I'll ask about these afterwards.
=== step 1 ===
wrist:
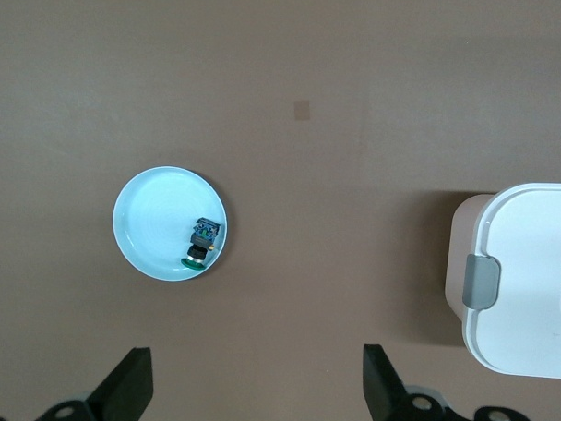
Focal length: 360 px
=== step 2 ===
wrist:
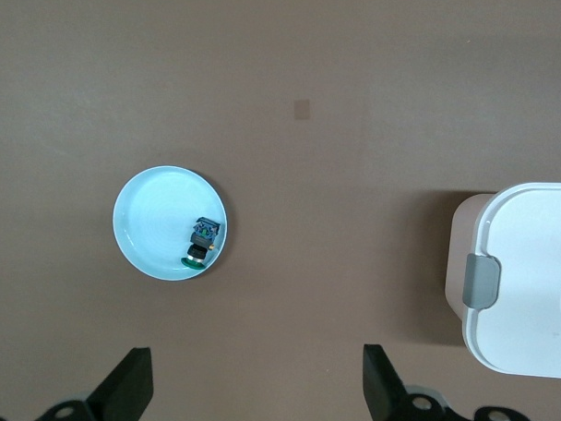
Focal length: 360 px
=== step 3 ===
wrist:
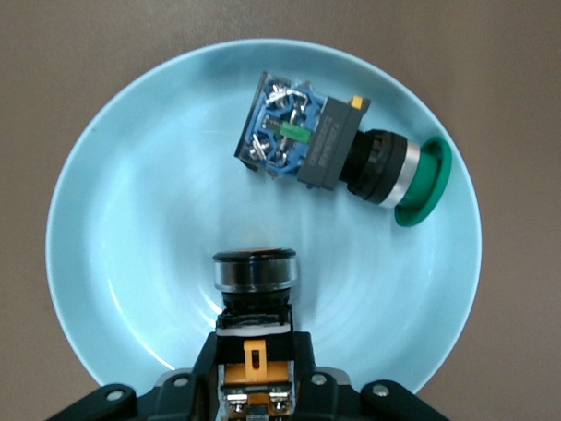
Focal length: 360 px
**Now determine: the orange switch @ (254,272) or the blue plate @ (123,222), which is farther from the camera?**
The blue plate

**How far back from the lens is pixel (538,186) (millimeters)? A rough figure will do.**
Approx. 172 mm

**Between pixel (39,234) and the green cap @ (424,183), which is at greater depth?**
Pixel (39,234)

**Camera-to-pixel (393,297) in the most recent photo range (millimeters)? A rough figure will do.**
Approx. 177 mm

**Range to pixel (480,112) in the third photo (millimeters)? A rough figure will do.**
Approx. 164 mm

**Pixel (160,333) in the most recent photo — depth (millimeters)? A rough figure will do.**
Approx. 174 mm

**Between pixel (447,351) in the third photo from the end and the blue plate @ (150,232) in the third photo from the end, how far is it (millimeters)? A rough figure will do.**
Approx. 531 mm

